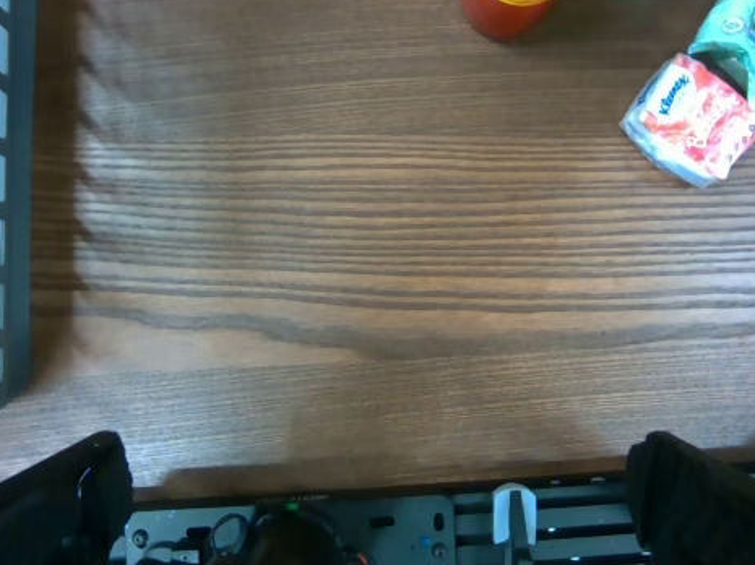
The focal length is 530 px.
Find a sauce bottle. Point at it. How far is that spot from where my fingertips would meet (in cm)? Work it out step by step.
Where the fingertips would meet: pixel (382, 461), depth ≈ 9.5 cm
Sauce bottle: pixel (505, 4), depth ≈ 30.4 cm
Forward = object depth - fingertip depth = 30.4 - 9.5 = 20.9 cm
Right of the fingertips ≈ 6.9 cm
Down from the fingertips ≈ -19.0 cm
Distance = √(forward² + right² + down²) = √(20.9² + 6.9² + (-19.0)²) = 29.1 cm
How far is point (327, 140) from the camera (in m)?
0.350
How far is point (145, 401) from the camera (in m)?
0.345
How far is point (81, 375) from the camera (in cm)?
34.4
